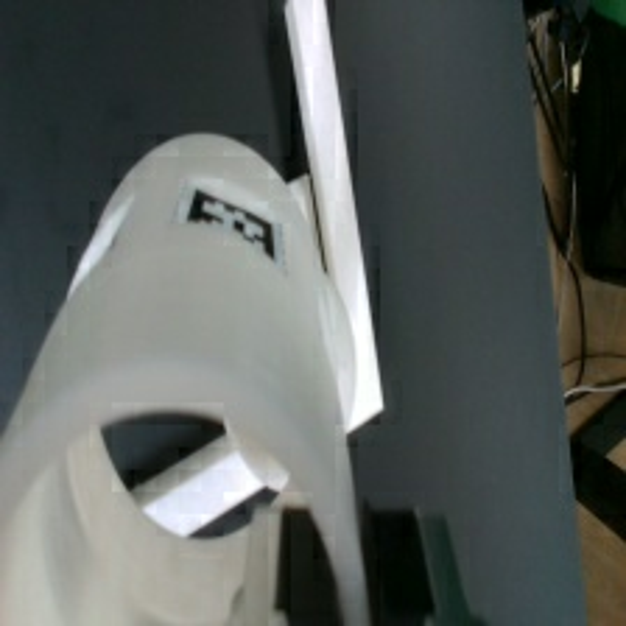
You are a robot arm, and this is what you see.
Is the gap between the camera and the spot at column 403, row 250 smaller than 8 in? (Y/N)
N
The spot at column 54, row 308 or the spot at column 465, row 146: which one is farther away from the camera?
the spot at column 465, row 146
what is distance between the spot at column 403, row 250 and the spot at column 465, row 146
approximately 2.6 in
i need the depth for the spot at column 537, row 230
approximately 14.2 in
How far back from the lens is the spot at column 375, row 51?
approximately 12.7 in
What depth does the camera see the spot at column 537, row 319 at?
approximately 14.4 in
